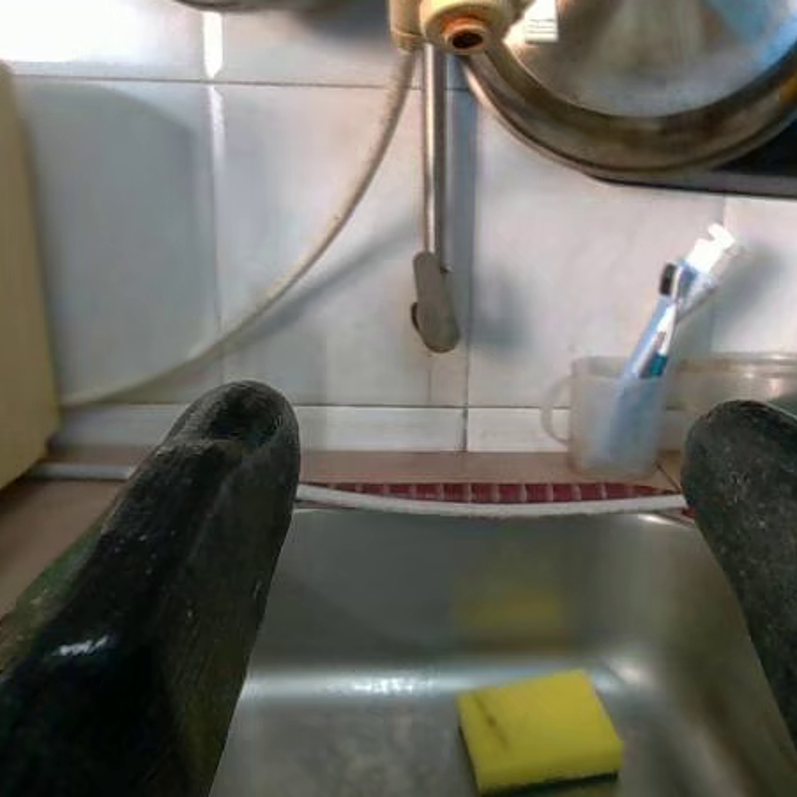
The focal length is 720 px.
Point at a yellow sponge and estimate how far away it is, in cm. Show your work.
Pixel: (538, 732)
Endpoints: (465, 746), (608, 719)
Apparent size = sqrt((608 - 465)^2 + (746 - 719)^2) = 146 px
Physical size ≈ 9.4 cm
Distance from the camera = focal length * physical size / apparent size = 720 * 9.4 / 146 = 46.4 cm
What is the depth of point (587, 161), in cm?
48.5
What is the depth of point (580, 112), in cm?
44.8
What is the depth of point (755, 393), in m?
0.450
